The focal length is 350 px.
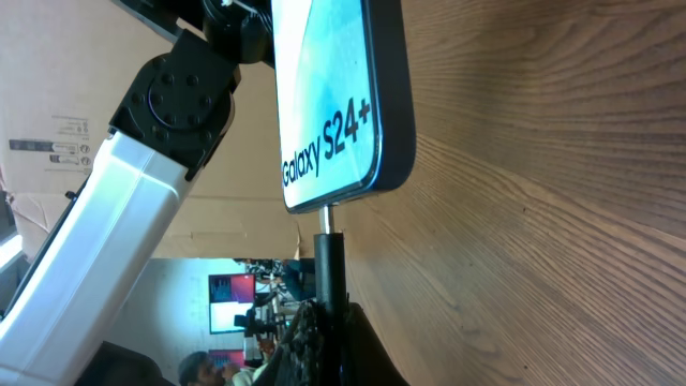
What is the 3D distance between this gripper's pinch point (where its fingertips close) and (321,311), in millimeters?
13

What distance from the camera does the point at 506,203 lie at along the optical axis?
0.320 m

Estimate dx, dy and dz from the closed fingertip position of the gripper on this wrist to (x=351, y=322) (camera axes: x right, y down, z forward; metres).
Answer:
(0.003, -0.006, -0.018)

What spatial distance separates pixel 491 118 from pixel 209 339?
144.43 inches

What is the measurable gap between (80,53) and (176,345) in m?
3.418

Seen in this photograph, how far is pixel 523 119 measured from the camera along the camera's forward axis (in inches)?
11.90

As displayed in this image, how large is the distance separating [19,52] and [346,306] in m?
0.806

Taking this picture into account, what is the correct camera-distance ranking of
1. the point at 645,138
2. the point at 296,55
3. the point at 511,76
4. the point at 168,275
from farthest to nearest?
the point at 168,275, the point at 511,76, the point at 645,138, the point at 296,55

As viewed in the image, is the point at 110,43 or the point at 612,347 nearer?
the point at 612,347

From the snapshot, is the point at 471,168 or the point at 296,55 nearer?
the point at 296,55

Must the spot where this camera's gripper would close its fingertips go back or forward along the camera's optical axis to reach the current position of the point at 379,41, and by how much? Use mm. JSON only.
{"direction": "back", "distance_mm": 34}

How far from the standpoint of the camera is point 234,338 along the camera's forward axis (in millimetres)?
3147

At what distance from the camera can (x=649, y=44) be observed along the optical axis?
208 millimetres

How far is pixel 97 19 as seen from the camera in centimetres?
61.6

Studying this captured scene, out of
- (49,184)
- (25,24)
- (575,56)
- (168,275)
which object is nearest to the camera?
(575,56)

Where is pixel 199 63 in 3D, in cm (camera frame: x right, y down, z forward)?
(-8.6, -7.8, 21.2)

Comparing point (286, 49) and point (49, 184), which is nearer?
point (286, 49)

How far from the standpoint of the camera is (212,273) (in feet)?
10.749

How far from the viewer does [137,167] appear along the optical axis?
0.215 metres

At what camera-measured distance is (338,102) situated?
0.074 meters

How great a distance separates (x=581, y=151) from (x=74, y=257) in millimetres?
348

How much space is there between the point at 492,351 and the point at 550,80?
250mm

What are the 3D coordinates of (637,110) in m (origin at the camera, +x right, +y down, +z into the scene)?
(0.184, -0.050, 0.213)

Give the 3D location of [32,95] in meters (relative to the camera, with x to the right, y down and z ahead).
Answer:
(-0.549, -0.170, 0.616)

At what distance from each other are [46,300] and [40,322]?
1.4cm

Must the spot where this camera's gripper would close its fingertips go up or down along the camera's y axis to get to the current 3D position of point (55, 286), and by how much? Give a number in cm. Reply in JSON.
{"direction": "down", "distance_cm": 2.5}

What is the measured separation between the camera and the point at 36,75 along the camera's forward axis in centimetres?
61.2
